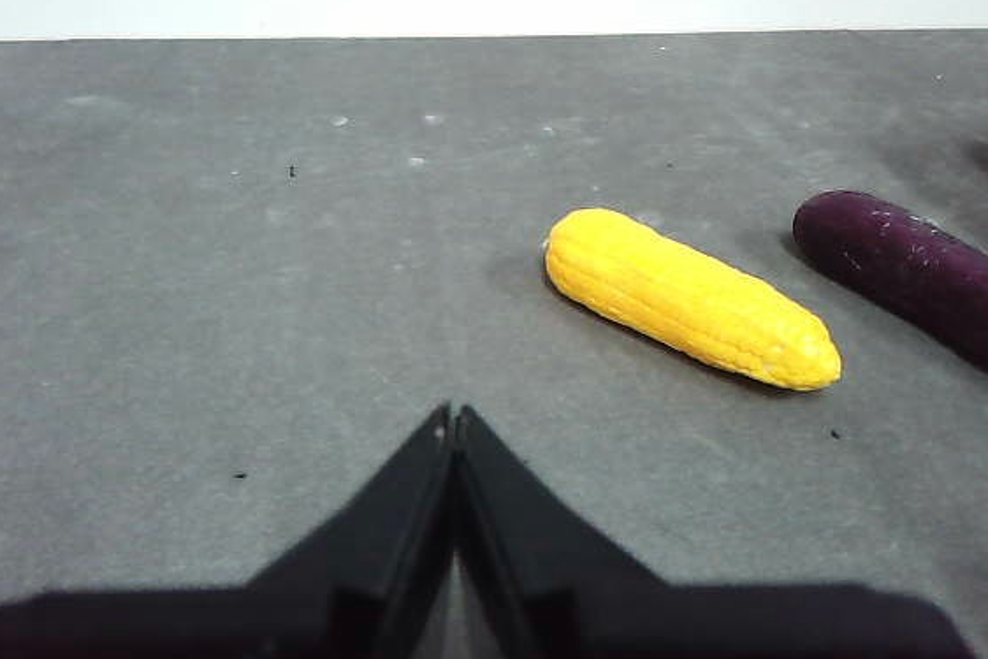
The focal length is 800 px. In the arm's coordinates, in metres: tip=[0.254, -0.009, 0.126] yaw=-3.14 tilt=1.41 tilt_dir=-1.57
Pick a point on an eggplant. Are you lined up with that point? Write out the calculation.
Eggplant: pixel (906, 269)
Going straight down, the gripper lands: below the image
Gap right in the image ≈ 0.203 m
Gap up in the image ≈ 0.210 m
Image right, in the arm's axes = (cos(yaw), sin(yaw)) = (cos(-3.14), sin(-3.14)) = (-1.000, -0.002)
Image up, in the arm's axes = (-sin(yaw), cos(yaw)) = (0.002, -1.000)
Move = gap right × image right + gap up × image up = 0.203 × (-1.000, -0.002) + 0.210 × (0.002, -1.000) = (-0.203, -0.210) m
Goal = tip + move = (0.254, -0.009) + (-0.203, -0.210) = (0.051, -0.219) m
Length of the move = √((-0.203)² + (-0.210)²) = 0.292 m
Lined up (within 0.02 m)? 0.292 ≥ 0.02, so no
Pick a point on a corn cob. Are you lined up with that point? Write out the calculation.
Corn cob: pixel (690, 297)
Going straight down, the gripper lands: below the image
Gap right in the image ≈ 0.097 m
Gap up in the image ≈ 0.175 m
Image right, in the arm's axes = (cos(yaw), sin(yaw)) = (cos(-3.14), sin(-3.14)) = (-1.000, -0.002)
Image up, in the arm's axes = (-sin(yaw), cos(yaw)) = (0.002, -1.000)
Move = gap right × image right + gap up × image up = 0.097 × (-1.000, -0.002) + 0.175 × (0.002, -1.000) = (-0.097, -0.175) m
Goal = tip + move = (0.254, -0.009) + (-0.097, -0.175) = (0.157, -0.184) m
Length of the move = √((-0.097)² + (-0.175)²) = 0.200 m
Lined up (within 0.02 m)? 0.200 ≥ 0.02, so no
